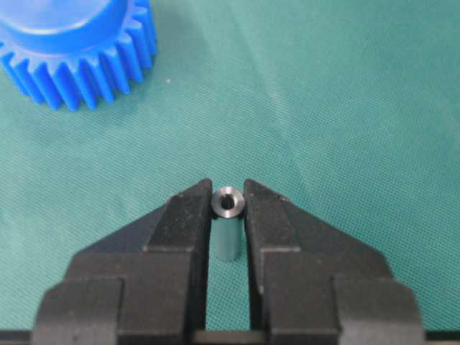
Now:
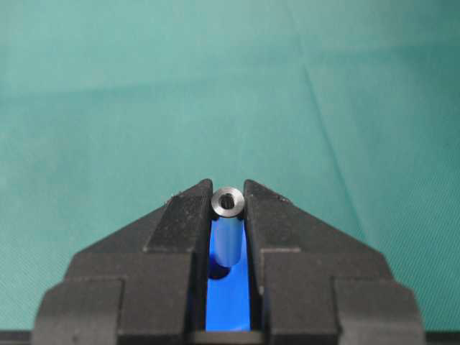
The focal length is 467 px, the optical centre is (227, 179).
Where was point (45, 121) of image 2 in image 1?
out of view
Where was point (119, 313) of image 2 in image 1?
on the gripper
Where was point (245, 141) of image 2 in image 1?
out of view
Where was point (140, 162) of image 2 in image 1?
out of view
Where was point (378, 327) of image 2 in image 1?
on the gripper
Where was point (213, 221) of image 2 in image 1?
moved
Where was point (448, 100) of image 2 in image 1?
out of view
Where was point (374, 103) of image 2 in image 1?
out of view
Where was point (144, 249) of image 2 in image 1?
on the gripper
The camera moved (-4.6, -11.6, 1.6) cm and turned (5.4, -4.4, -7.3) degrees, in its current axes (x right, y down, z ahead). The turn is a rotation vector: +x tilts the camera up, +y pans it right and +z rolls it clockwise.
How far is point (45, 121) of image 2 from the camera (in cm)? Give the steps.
In image 1: out of view, so can't triangulate
Estimated depth: about 31.1 cm
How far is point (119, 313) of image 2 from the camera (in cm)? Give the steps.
In image 1: it moves with the camera, so can't triangulate
Estimated depth: about 7.8 cm
